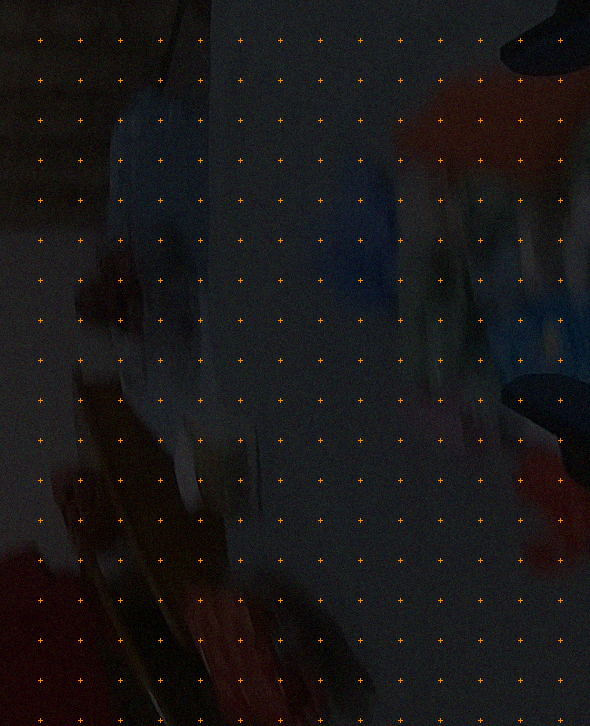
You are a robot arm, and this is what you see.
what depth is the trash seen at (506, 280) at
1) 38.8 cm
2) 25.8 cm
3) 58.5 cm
2
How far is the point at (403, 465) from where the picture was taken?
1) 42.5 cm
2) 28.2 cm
1
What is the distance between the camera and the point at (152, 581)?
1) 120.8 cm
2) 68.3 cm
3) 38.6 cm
1
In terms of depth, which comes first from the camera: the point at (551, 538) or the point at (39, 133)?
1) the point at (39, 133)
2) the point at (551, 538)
2
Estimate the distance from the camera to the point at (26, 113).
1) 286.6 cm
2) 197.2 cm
2
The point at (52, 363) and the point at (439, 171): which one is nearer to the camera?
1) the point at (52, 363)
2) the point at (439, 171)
2
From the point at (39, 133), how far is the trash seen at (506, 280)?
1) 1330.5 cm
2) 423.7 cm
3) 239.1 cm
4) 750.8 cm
3
